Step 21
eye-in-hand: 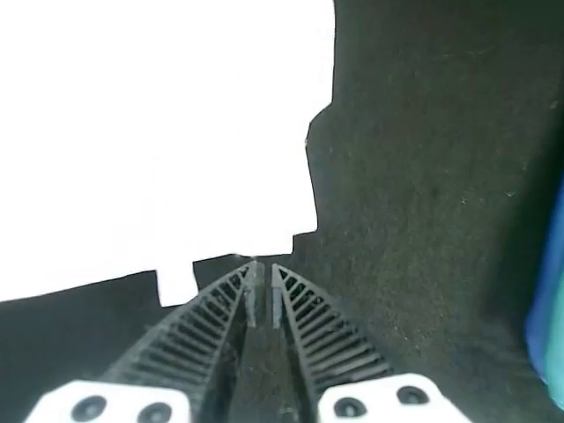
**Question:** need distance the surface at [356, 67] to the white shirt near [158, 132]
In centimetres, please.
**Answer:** 8cm

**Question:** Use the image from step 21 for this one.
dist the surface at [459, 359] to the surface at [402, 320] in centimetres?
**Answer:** 3cm

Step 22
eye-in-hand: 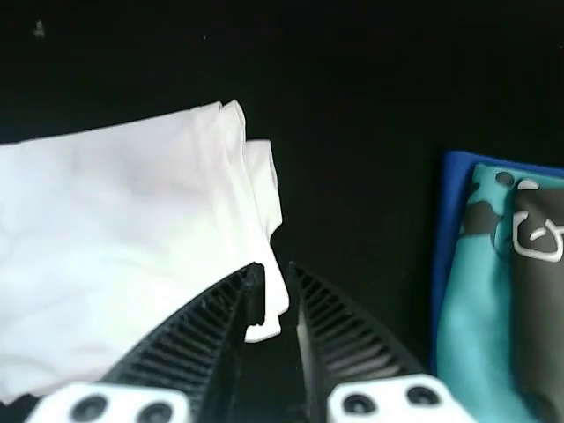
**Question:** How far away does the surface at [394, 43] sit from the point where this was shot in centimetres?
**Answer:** 28cm

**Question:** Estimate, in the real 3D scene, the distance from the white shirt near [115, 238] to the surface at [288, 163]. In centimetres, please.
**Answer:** 12cm

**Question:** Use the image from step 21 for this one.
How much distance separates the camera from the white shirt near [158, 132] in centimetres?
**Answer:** 16cm

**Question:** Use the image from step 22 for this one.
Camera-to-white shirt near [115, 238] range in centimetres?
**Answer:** 26cm

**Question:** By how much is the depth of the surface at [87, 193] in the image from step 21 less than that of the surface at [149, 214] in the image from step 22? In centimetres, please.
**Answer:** 10cm

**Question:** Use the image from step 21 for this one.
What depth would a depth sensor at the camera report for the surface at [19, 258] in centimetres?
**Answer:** 18cm

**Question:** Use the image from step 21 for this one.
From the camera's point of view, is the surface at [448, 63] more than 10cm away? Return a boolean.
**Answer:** True

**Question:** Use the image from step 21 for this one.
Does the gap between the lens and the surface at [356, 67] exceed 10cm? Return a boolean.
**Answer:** True

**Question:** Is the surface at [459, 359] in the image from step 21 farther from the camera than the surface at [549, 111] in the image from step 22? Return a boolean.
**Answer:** False

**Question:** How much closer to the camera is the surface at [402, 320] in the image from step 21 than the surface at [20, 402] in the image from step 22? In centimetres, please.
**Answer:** 7cm

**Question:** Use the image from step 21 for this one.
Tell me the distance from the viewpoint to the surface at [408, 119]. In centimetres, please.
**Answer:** 17cm

